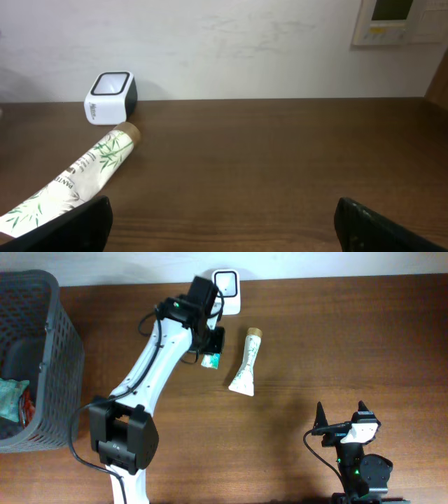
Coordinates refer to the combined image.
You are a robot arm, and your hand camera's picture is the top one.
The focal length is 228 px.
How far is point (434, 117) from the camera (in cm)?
52.8
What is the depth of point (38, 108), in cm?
59.8
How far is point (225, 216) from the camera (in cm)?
29.4
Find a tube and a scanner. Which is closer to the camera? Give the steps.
Tube: at (70, 178), depth ≈ 29.0 cm
Scanner: at (110, 97), depth ≈ 49.3 cm
Compare the depths: 29.0 < 49.3
Closer: tube
